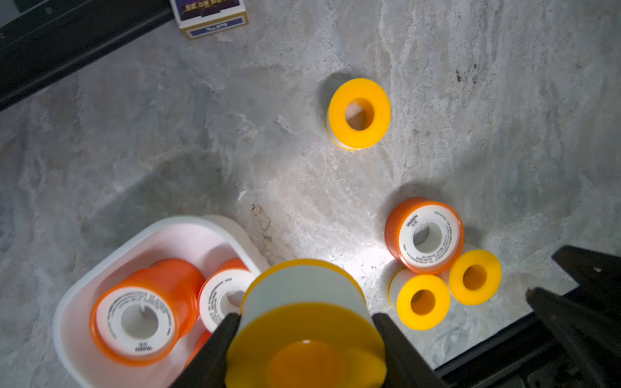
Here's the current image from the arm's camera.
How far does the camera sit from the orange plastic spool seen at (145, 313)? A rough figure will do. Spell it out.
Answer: eighteen centimetres
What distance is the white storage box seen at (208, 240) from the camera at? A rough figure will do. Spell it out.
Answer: twenty-three centimetres
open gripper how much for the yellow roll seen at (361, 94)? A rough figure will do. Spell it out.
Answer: six centimetres
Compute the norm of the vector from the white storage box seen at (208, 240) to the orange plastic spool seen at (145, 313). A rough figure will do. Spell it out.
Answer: seven centimetres
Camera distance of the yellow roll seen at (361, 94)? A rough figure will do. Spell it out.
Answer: twenty centimetres
